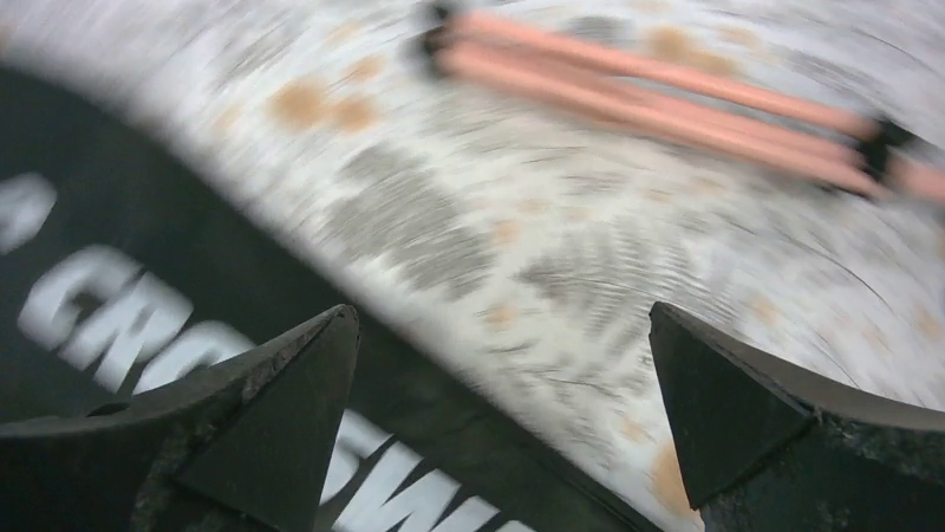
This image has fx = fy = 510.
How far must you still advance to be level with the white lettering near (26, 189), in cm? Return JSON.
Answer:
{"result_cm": 16.2}
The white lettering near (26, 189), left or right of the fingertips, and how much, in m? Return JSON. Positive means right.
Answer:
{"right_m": -0.313}
